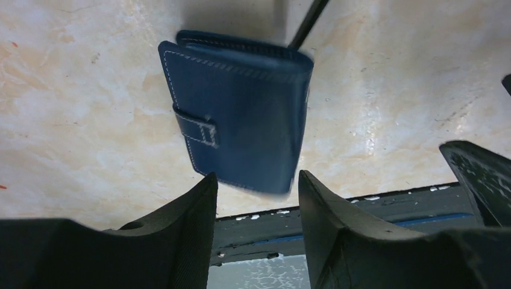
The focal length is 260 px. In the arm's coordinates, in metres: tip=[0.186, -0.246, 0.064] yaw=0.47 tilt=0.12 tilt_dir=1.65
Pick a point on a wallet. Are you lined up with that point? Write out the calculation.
Wallet: at (238, 78)
Going straight down, the gripper lands at: (258, 154)
Error right in the picture ≈ -0.009 m
Error up in the picture ≈ 0.054 m
Picture right, in the arm's axes = (cos(yaw), sin(yaw)) = (cos(0.47), sin(0.47)) = (0.892, 0.453)
Picture up, in the arm's axes = (-sin(yaw), cos(yaw)) = (-0.453, 0.892)
Move = error right * picture right + error up * picture up = -0.009 * (0.892, 0.453) + 0.054 * (-0.453, 0.892) = (-0.032, 0.044) m
Target = tip + move = (0.186, -0.246) + (-0.032, 0.044) = (0.154, -0.202) m
Distance to move = sqrt((-0.032)^2 + 0.044^2) = 0.054 m
Lined up (within 0.02 m)? 0.054 >= 0.02, so no
